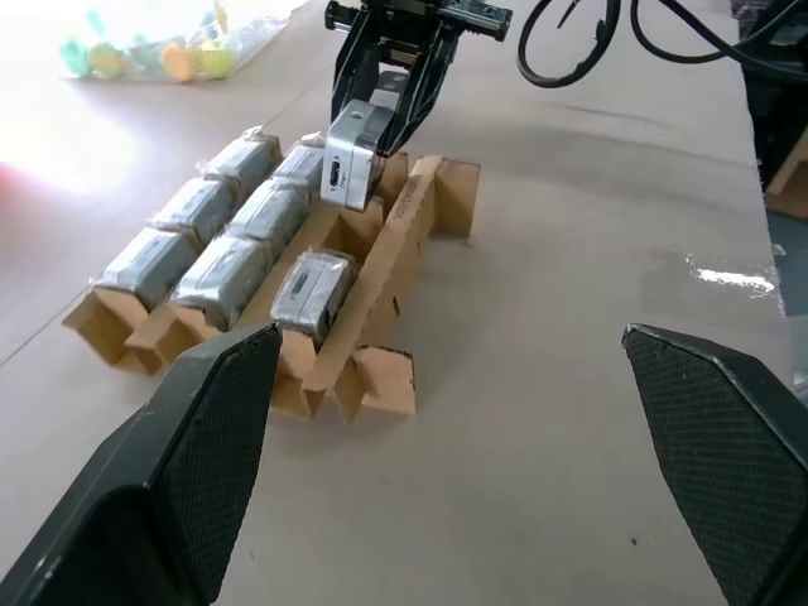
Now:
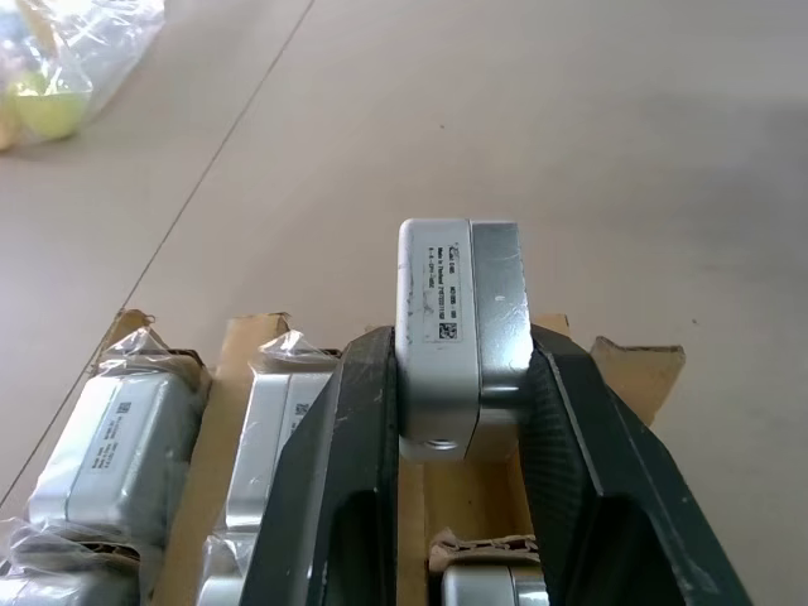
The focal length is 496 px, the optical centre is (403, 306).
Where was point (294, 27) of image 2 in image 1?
hidden
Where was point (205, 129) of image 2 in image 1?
[299, 81]
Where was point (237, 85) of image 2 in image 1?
[323, 61]
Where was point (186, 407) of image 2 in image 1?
[265, 158]
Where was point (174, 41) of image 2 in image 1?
[291, 34]
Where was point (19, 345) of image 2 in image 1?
[188, 159]
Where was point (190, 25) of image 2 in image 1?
[303, 27]
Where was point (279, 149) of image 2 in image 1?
hidden
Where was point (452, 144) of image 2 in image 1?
[439, 100]
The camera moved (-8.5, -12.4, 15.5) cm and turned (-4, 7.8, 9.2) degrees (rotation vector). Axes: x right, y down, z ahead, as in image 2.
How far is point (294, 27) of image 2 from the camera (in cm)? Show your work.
Match in image 1: hidden, so can't triangulate
Depth by eye: about 35.3 cm
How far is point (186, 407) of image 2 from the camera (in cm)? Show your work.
Match in image 1: (265, 158)
Lens distortion: small
With the camera's turn undone = (265, 158) rotated by (4, -7.8, -9.2) degrees = (158, 142)
Shift in y = 142 - 407 = -265 px
Pixels from centre = 142 - 306 = -164 px
Depth = (focal length * move down - pixels from centre * move ahead) / shift = (496 * (-12.4) - (-164) * 15.5) / (-265) = (-6150.4 - (-2542)) / (-265) = -3608.4 / (-265) = 13.6 cm
